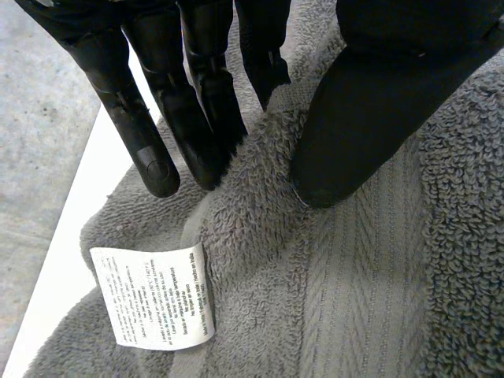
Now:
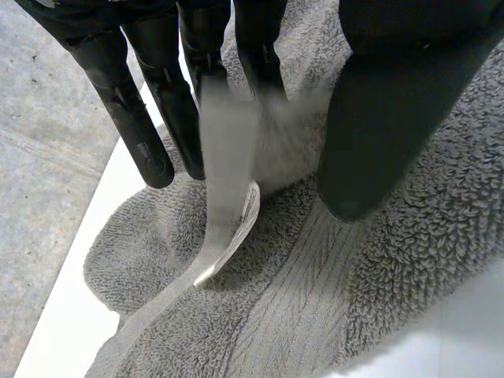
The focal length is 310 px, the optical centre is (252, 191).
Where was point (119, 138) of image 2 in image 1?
[68, 196]
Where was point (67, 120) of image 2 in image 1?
[1, 184]
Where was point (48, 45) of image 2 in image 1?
out of view
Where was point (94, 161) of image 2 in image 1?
[40, 228]
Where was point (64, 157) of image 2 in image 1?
[1, 230]
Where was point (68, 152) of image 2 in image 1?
[6, 223]
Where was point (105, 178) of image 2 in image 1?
[53, 247]
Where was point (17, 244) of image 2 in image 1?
out of view
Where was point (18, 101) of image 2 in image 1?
out of view
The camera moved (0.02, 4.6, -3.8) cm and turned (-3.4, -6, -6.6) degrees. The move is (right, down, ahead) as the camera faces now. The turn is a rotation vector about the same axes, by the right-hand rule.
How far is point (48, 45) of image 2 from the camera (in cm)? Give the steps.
In image 1: out of view, so can't triangulate
Depth by eye ≈ 51.7 cm
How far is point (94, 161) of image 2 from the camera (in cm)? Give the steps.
In image 1: (40, 228)
Lens distortion: small
With the camera's turn undone = (40, 228) rotated by (3.4, 6, 6.6) degrees = (84, 187)
Disparity in y = 187 - 161 = 26 px
Pixels from centre = 187 - 191 = -4 px
Depth = (focal length · move down - pixels from centre · move ahead) / disparity = (310 · 4.6 - (-4) · (-3.8)) / 26 = (1426 - 15.2) / 26 = 1410.8 / 26 = 54.3 cm
